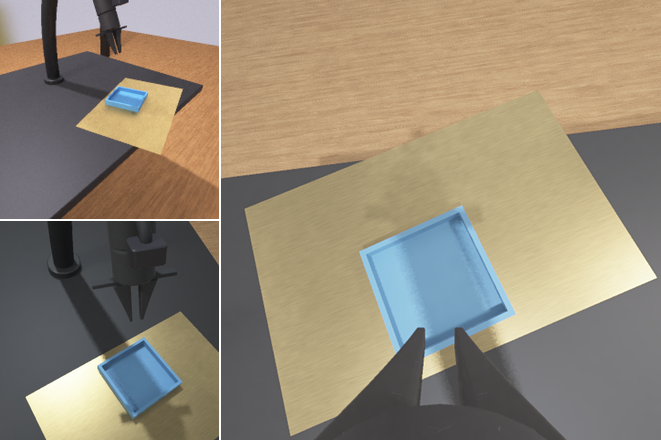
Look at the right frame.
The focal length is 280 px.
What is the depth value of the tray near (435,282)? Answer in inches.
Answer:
12 inches
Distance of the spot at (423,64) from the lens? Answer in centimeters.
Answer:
134 centimeters
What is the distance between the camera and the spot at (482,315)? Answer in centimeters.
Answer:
29 centimeters
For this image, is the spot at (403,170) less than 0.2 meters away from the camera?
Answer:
No
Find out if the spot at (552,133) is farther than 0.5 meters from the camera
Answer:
No
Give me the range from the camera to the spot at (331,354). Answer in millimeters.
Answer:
299 millimeters
